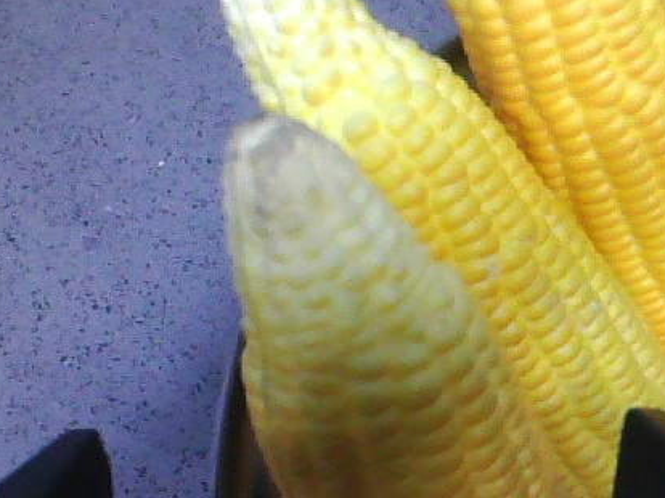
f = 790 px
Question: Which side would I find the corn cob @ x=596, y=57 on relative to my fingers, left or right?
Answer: right

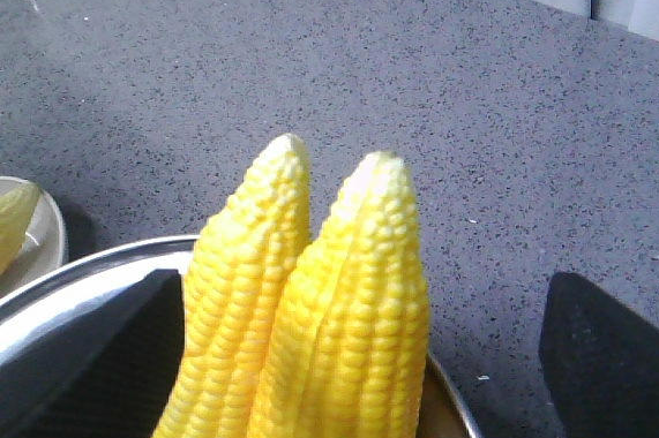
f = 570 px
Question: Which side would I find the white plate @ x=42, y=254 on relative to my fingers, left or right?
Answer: left

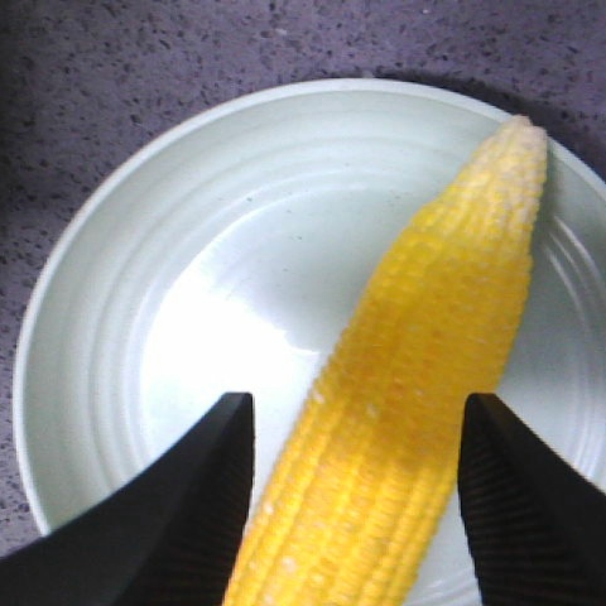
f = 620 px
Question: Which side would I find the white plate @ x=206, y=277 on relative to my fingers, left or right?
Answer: left

